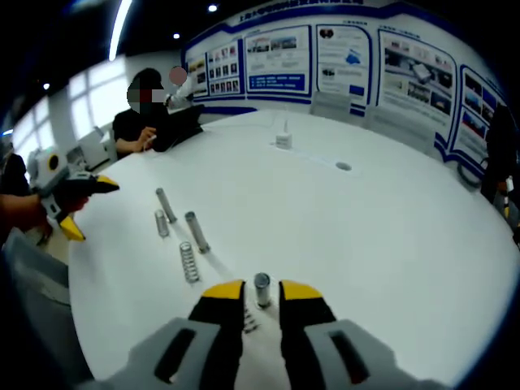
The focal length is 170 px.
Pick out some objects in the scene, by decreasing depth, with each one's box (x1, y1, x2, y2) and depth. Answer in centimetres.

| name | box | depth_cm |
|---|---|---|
| blue white wall poster | [188, 54, 208, 98] | 282.6 |
| blue white wall poster | [207, 41, 242, 96] | 236.8 |
| gray chair | [310, 91, 367, 128] | 149.1 |
| white power adapter | [275, 106, 292, 150] | 41.7 |
| metal cylinder | [155, 210, 169, 237] | 22.3 |
| metal cylinder | [156, 188, 177, 223] | 20.2 |
| metal spring | [180, 241, 200, 284] | 16.8 |
| metal cylinder | [185, 211, 210, 254] | 16.4 |
| metal spring | [243, 306, 259, 334] | 12.7 |
| metal cylinder | [254, 273, 271, 309] | 10.9 |

